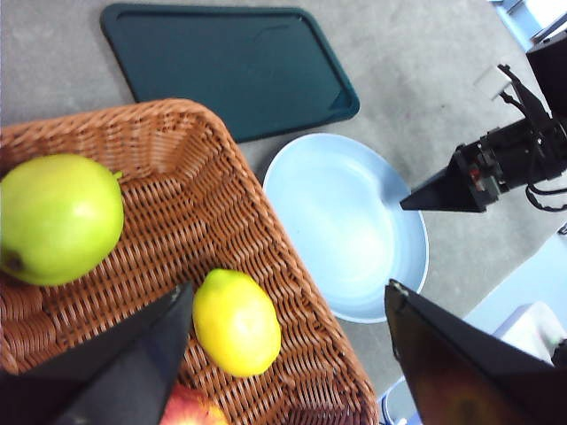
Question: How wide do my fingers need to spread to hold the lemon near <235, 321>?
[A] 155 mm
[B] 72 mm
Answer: [B] 72 mm

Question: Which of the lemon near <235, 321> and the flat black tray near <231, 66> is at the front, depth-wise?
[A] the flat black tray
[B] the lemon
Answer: [B] the lemon

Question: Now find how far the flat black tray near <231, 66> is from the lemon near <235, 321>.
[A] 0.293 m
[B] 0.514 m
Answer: [A] 0.293 m

